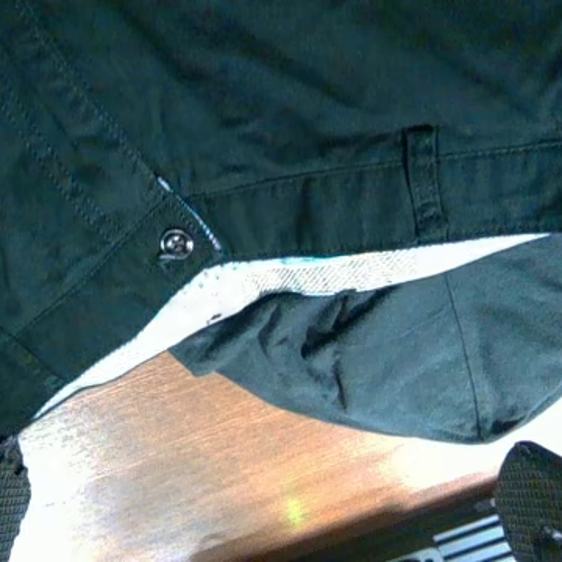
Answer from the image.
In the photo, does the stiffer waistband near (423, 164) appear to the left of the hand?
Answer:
no
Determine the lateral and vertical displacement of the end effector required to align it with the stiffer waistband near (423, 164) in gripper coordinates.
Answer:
right 70mm and up 24mm
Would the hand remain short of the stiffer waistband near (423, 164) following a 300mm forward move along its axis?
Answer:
no
